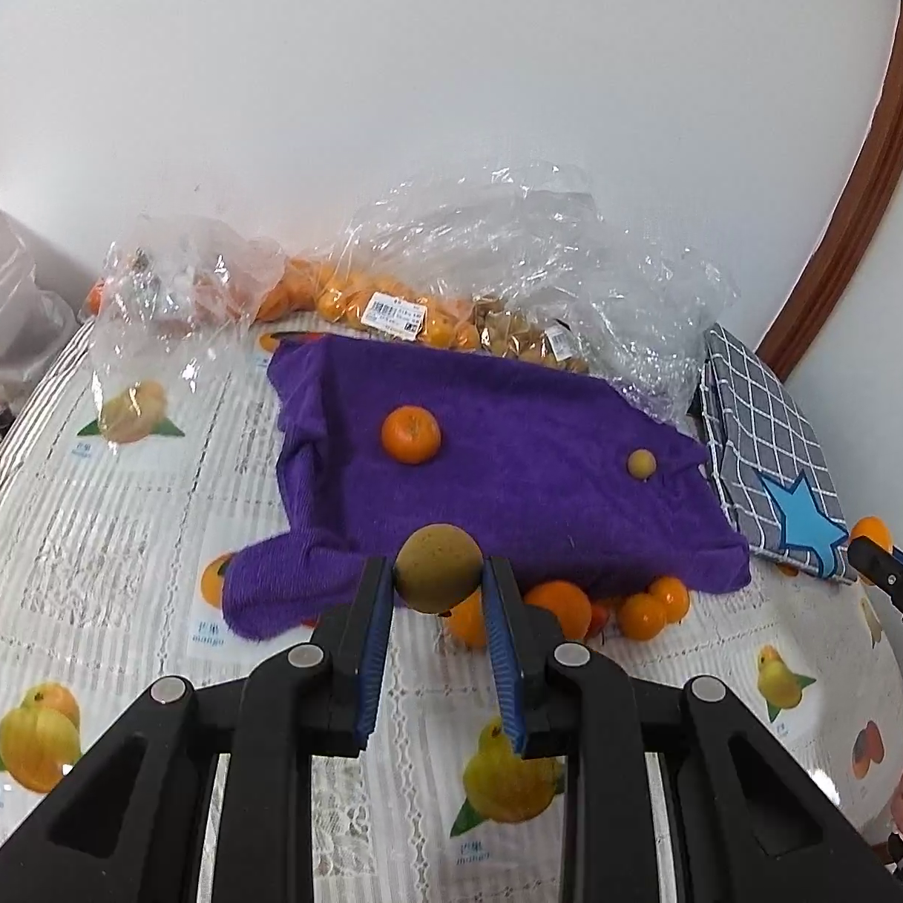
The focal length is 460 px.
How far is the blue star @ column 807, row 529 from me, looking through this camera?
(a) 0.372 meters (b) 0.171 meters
a
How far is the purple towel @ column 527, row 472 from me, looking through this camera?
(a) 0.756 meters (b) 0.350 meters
b
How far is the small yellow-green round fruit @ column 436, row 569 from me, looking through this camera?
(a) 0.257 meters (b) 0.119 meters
b
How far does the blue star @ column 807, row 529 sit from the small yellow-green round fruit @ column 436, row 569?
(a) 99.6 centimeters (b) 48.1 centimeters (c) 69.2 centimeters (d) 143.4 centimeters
b
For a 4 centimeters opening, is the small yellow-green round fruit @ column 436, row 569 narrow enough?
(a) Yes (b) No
a
